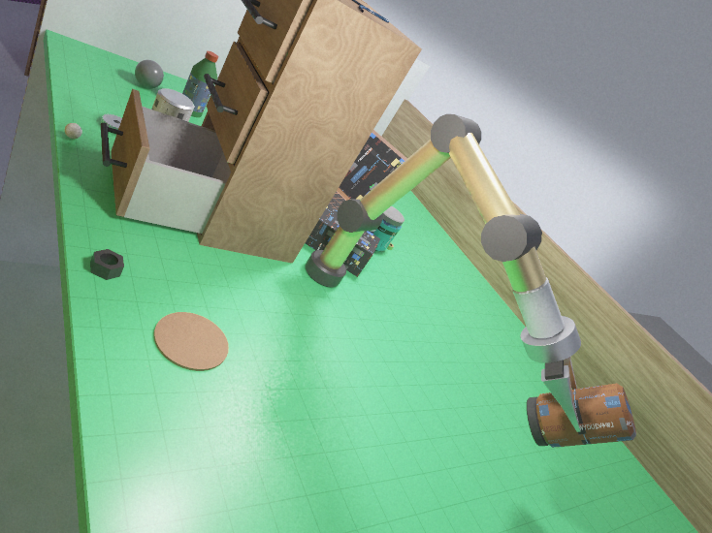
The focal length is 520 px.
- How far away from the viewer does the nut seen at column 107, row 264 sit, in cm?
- It's 73.0 cm away.
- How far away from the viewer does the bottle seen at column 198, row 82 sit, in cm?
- It's 122.5 cm away.
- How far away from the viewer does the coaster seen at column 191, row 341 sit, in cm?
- It's 69.9 cm away.
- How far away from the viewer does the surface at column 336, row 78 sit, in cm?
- It's 76.8 cm away.
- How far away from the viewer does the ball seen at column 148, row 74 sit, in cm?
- It's 121.8 cm away.
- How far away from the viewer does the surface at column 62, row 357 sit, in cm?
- It's 143.9 cm away.
